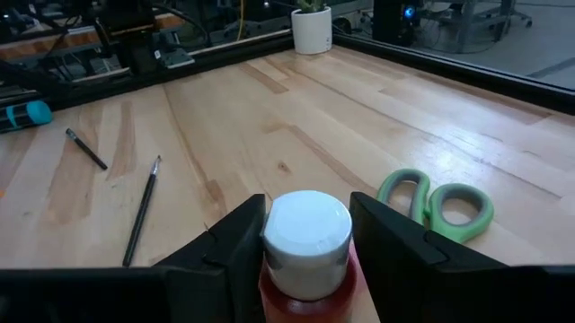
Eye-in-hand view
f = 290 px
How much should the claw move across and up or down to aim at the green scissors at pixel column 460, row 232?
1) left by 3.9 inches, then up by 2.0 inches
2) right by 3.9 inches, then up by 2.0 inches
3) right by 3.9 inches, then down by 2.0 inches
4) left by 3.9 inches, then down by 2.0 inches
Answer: 3
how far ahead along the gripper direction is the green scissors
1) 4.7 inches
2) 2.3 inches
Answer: 2
